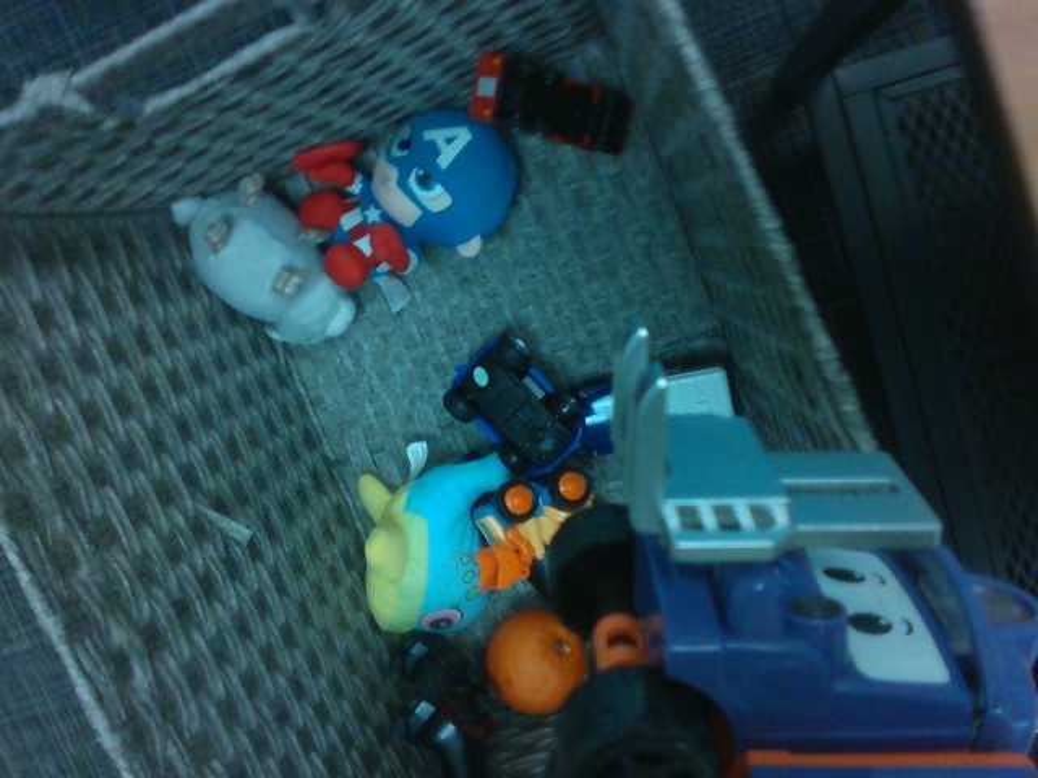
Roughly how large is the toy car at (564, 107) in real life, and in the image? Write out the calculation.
Real span ≈ 10.5 cm
Opposite edges: (475, 81), (627, 126)
Apparent span = √((627 - 475)² + (126 - 81)²) = 159 px
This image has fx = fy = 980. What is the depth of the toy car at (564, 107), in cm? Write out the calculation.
Distance = focal length · real span / apparent span = 980 · 10.5 / 159 = 64.7 cm
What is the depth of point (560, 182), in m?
0.67
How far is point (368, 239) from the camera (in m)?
0.66
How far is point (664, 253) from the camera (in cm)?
66.8
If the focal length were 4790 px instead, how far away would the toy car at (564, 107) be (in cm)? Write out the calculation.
Distance = focal length · real span / apparent span = 4790 · 10.5 / 159 = 316.3 cm
